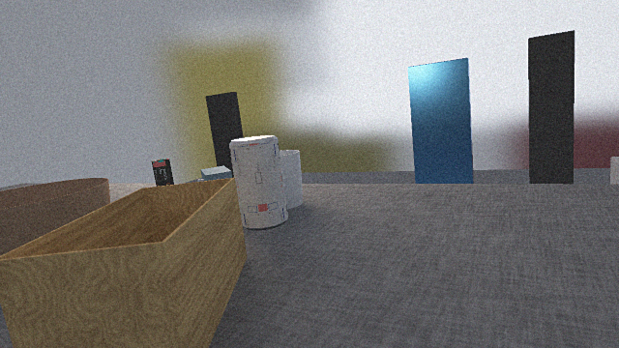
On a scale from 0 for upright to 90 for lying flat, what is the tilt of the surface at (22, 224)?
7 deg
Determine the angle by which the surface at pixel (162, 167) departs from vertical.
0 deg
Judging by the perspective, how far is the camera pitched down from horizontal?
10 deg
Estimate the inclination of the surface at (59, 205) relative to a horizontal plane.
83 deg
